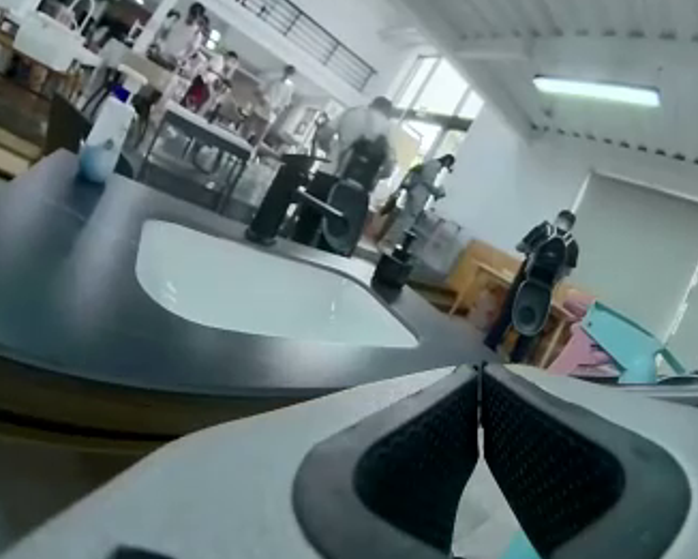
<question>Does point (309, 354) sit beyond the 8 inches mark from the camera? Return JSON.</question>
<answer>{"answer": true}</answer>
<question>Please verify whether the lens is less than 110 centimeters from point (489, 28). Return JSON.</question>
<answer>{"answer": false}</answer>
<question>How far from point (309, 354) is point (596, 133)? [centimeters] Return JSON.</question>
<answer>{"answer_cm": 446.5}</answer>
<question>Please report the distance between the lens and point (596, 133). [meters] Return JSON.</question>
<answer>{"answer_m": 2.995}</answer>
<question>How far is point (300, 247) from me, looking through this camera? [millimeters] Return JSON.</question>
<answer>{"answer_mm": 820}</answer>
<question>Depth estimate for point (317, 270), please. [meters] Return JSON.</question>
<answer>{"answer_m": 0.746}</answer>
